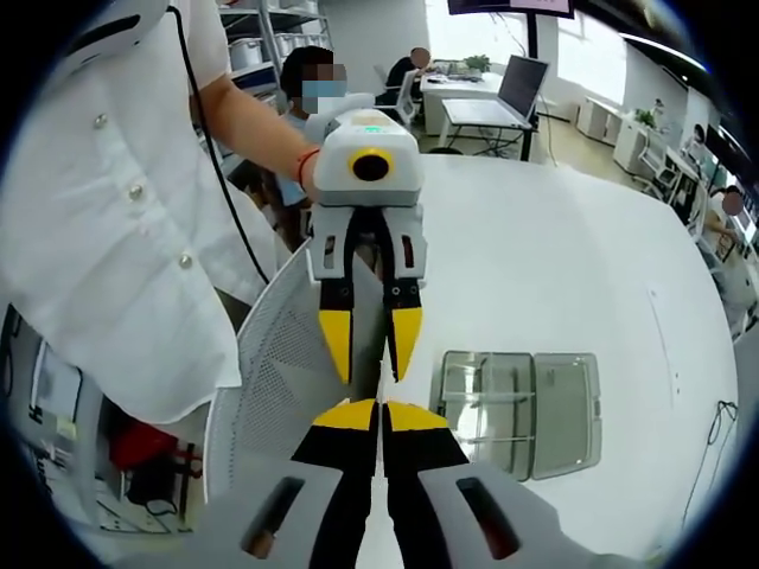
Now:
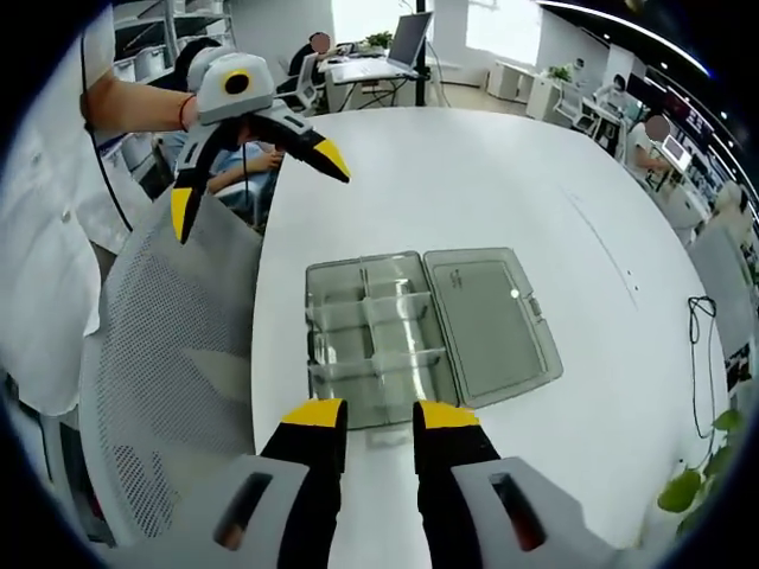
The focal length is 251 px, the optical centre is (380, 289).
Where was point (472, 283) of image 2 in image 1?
[561, 383]
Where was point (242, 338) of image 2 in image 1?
[365, 388]
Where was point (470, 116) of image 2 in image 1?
[575, 182]
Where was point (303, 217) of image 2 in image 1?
[430, 283]
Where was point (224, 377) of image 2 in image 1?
hidden
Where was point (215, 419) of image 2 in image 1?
hidden
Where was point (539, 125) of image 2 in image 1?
[631, 194]
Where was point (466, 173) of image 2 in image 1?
[572, 260]
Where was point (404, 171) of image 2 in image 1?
[521, 249]
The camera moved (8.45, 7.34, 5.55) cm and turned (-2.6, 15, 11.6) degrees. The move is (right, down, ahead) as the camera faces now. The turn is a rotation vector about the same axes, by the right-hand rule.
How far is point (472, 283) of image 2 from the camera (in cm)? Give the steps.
Match in image 1: (561, 383)
Lens distortion: too large to triangulate
Depth: about 25.0 cm
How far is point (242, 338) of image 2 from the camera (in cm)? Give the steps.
Match in image 1: (365, 388)
Lens distortion: too large to triangulate
Depth: about 26.1 cm
